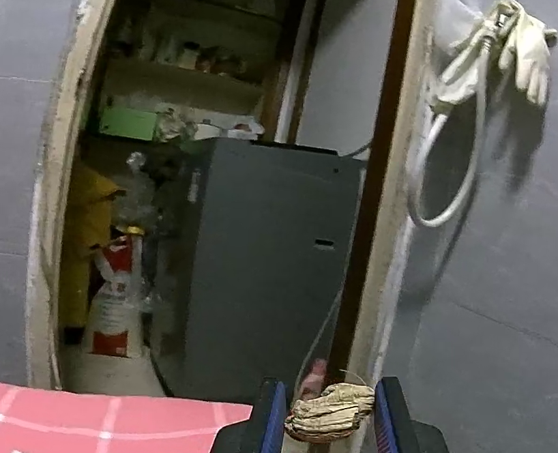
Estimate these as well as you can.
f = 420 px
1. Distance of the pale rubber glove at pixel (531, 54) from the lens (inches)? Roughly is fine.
Looks like 26 inches.
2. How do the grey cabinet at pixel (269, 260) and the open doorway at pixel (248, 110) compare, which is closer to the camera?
That's the grey cabinet.
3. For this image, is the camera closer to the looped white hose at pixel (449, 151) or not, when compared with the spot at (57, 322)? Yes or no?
No.
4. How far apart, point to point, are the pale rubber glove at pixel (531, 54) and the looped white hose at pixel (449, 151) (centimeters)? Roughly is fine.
Around 31 centimeters.
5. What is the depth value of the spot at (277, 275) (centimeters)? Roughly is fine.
122 centimeters.
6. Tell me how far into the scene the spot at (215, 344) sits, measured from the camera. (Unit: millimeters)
About 1161 millimeters.
